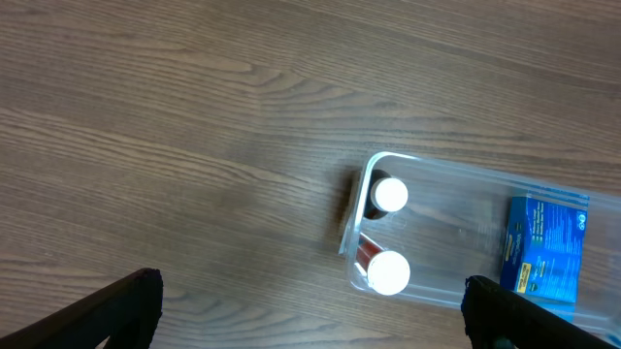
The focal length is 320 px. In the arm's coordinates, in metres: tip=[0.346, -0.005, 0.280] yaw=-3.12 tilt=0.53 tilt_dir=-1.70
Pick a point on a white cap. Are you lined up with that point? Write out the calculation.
White cap: at (389, 266)
Going straight down, the gripper lands at: (288, 219)
Gap right in the picture ≈ 0.076 m
Gap up in the picture ≈ -0.026 m
Picture right, in the arm's axes = (cos(yaw), sin(yaw)) = (cos(-3.12), sin(-3.12)) = (-1.000, -0.022)
Picture up, in the arm's axes = (-sin(yaw), cos(yaw)) = (0.022, -1.000)
Move = gap right × picture right + gap up × picture up = 0.076 × (-1.000, -0.022) + (-0.026) × (0.022, -1.000) = (-0.077, 0.024) m
Goal = tip + move = (0.346, -0.005) + (-0.077, 0.024) = (0.269, 0.019) m
Distance to move = √((-0.077)² + 0.024²) = 0.081 m
Lined up (within 0.02 m)? 0.081 ≥ 0.02, so no
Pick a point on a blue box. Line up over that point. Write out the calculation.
Blue box: at (541, 257)
Going straight down, the gripper lands at: (288, 219)
Gap right in the picture ≈ 0.292 m
Gap up in the picture ≈ -0.039 m
Picture right, in the arm's axes = (cos(yaw), sin(yaw)) = (cos(-3.12), sin(-3.12)) = (-1.000, -0.022)
Picture up, in the arm's axes = (-sin(yaw), cos(yaw)) = (0.022, -1.000)
Move = gap right × picture right + gap up × picture up = 0.292 × (-1.000, -0.022) + (-0.039) × (0.022, -1.000) = (-0.293, 0.033) m
Goal = tip + move = (0.346, -0.005) + (-0.293, 0.033) = (0.053, 0.028) m
Distance to move = √((-0.293)² + 0.033²) = 0.295 m
Already lined up (within 0.02 m)? 0.295 ≥ 0.02, so no
